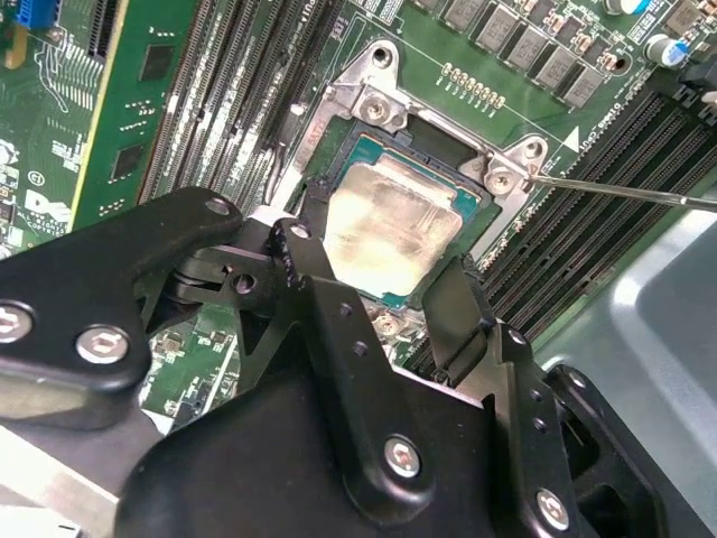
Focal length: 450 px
[INFO] the cpu at (x=385, y=224) distance from viewpoint: 148 mm
[INFO] the surface at (x=559, y=435)-to-surface at (x=646, y=225) depth gap: 70 mm
[INFO] the surface at (x=499, y=450) z-depth: 78 mm
[INFO] range to the surface at (x=351, y=224): 148 mm
